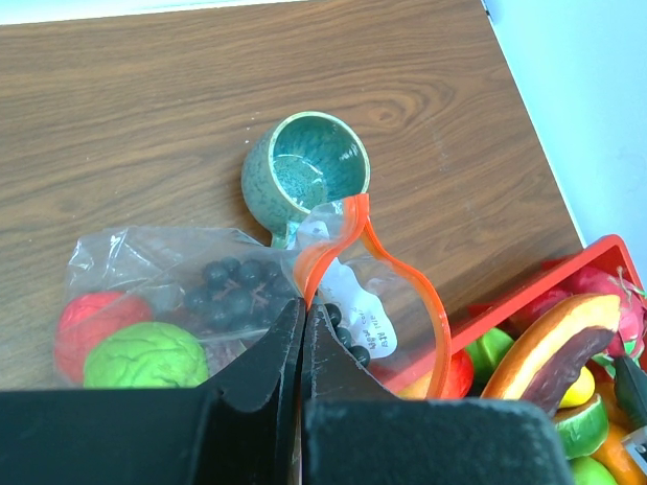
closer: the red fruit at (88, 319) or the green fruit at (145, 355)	the green fruit
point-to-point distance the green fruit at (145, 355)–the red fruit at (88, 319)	3.0 inches
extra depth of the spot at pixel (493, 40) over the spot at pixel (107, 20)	8.7 inches
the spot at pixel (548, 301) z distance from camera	17.2 inches
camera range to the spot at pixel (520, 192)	21.9 inches
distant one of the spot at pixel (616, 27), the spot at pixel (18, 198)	the spot at pixel (616, 27)
